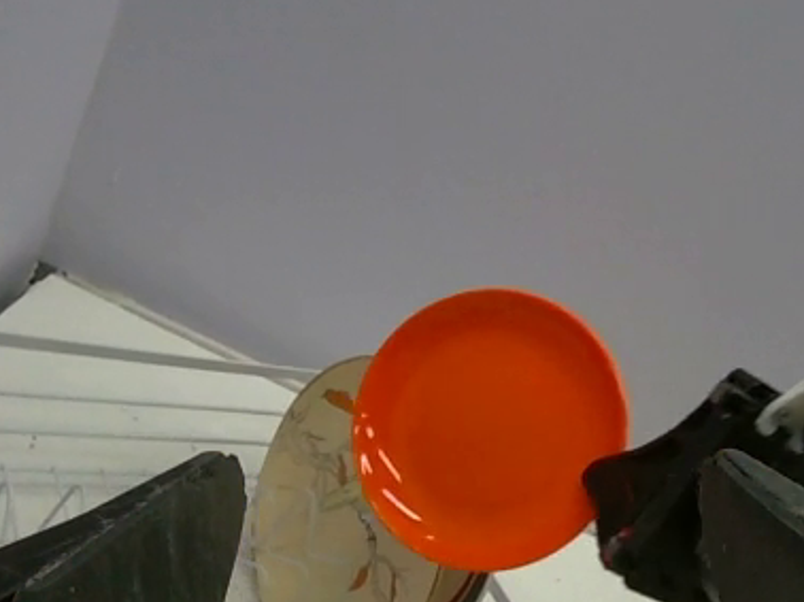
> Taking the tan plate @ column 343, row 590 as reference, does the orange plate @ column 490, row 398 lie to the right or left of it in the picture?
right
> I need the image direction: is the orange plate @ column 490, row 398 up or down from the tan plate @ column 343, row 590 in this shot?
up
